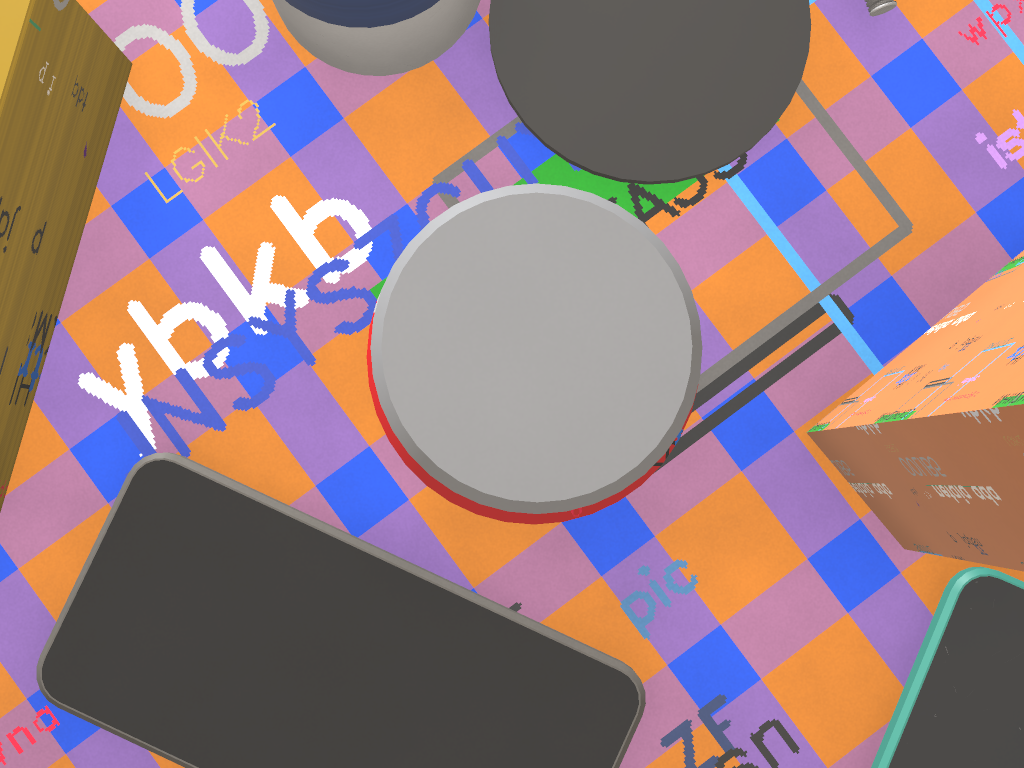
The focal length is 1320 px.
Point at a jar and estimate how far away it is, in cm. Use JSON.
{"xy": [534, 354], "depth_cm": 22.1}
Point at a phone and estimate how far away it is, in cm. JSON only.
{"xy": [311, 646], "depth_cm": 34.8}
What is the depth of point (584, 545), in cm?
35.8
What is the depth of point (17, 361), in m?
0.34
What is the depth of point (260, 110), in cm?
36.5
